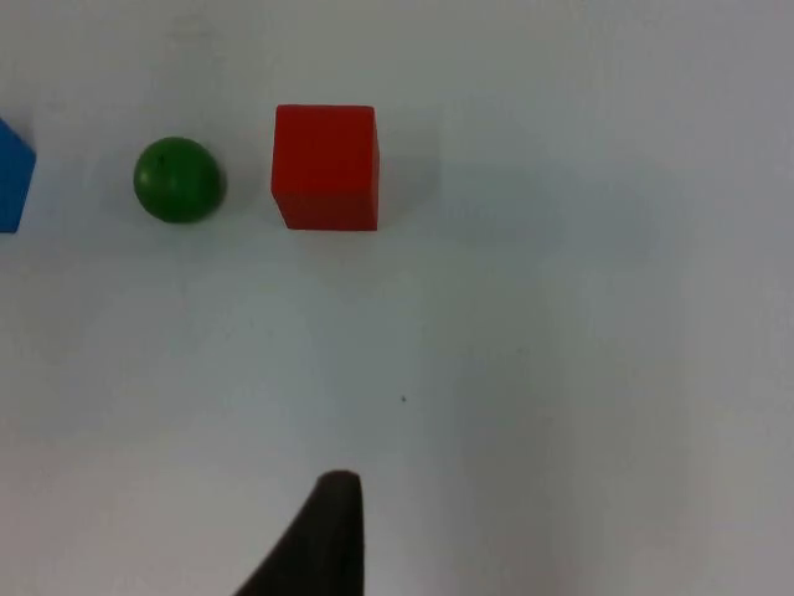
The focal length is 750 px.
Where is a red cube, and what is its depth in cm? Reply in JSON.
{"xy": [324, 168], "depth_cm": 35.7}
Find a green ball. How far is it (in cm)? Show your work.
Position in the image: (178, 180)
Edge pixels: (154, 142), (202, 220)
Apparent span = √((202 - 154)² + (220 - 142)²) = 92 px
Actual span ≈ 4.5 cm
Distance = focal length × actual span / apparent span = 750 × 4.5 / 92 = 36.7 cm
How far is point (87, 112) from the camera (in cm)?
43.3
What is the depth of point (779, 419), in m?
0.369
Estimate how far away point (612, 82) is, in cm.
42.7
